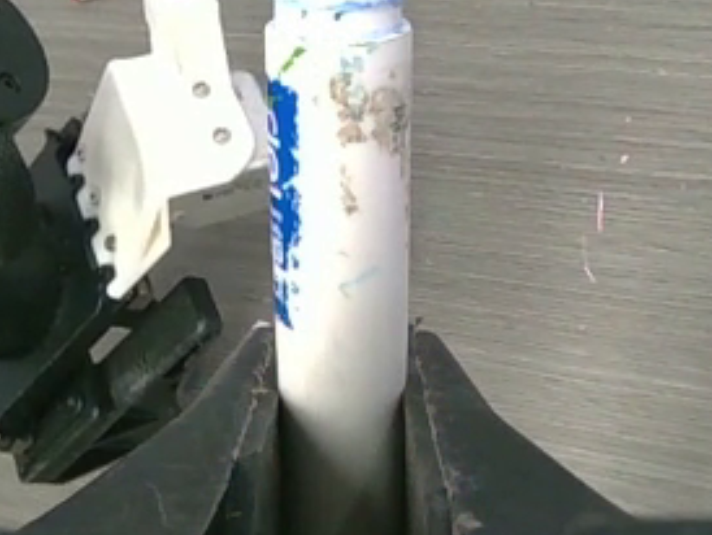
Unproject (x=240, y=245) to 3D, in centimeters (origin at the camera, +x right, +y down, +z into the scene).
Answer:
(-5.2, -1.0, 46.5)

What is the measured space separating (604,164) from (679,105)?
0.040m

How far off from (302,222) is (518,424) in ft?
1.028

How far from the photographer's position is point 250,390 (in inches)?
4.52

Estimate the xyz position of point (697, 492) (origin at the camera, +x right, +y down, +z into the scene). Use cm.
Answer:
(12.5, 8.2, 37.5)

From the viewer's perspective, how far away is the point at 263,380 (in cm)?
11.9

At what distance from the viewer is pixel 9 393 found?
34.9 centimetres

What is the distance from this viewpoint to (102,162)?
0.328 meters

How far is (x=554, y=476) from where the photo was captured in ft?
0.295

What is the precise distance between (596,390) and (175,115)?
0.196 meters

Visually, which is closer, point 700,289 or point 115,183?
point 115,183

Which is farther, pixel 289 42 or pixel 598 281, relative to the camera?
pixel 598 281

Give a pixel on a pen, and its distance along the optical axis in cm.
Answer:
(336, 107), 9.8 cm

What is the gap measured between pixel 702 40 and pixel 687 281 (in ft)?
0.346

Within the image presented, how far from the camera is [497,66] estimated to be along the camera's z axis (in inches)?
17.73

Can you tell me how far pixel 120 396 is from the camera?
0.350 metres

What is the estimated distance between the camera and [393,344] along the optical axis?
0.373 ft

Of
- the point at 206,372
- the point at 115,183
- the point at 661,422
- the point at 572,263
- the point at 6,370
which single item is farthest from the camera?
the point at 206,372
